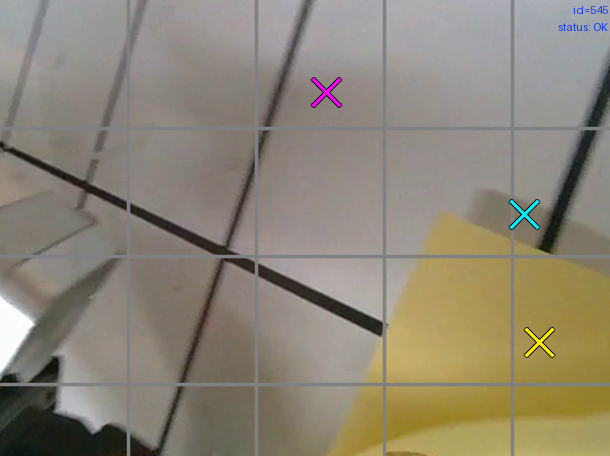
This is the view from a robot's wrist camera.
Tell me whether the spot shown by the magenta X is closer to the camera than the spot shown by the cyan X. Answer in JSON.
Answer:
{"answer": false}
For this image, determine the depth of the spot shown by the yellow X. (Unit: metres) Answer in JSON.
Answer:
{"answer_m": 0.143}
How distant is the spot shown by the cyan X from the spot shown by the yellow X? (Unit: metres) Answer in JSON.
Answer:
{"answer_m": 0.030}
